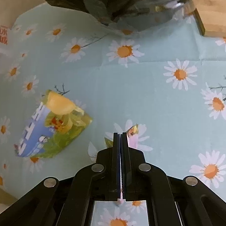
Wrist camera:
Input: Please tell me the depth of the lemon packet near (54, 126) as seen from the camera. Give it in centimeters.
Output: The depth is 19.7 centimeters.
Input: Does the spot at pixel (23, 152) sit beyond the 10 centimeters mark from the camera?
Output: Yes
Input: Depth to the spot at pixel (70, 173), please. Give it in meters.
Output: Roughly 0.234 meters from the viewpoint.
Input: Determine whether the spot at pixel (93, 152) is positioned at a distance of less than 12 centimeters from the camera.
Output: No
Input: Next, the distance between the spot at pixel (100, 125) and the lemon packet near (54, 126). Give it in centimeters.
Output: It comes to 7.2 centimeters.
